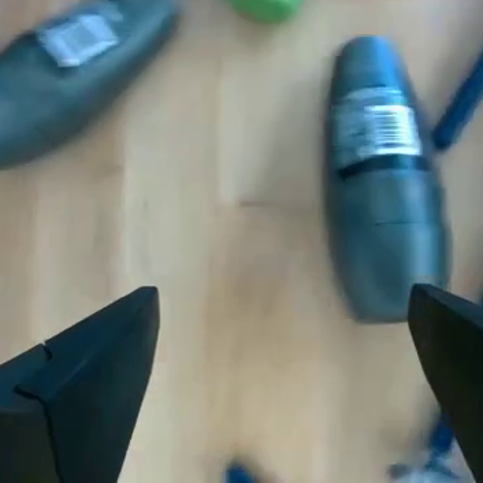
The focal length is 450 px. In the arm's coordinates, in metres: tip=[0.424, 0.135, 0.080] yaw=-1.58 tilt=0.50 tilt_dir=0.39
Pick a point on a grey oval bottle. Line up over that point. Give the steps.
Grey oval bottle: pixel (385, 175)
Going straight down, the gripper lands at: (318, 297)
Gap right in the picture: about 0.027 m
Gap up in the picture: about 0.043 m
Picture right, in the arm's axes = (cos(yaw), sin(yaw)) = (cos(-1.58), sin(-1.58)) = (-0.009, -1.000)
Picture up, in the arm's axes = (-sin(yaw), cos(yaw)) = (1.000, -0.009)
Move = gap right * picture right + gap up * picture up = 0.027 * (-0.009, -1.000) + 0.043 * (1.000, -0.009) = (0.043, -0.027) m
Goal = tip + move = (0.424, 0.135) + (0.043, -0.027) = (0.467, 0.108) m
Length of the move = sqrt(0.043^2 + (-0.027)^2) = 0.051 m
Already lined up (within 0.02 m)? 0.051 >= 0.02, so no
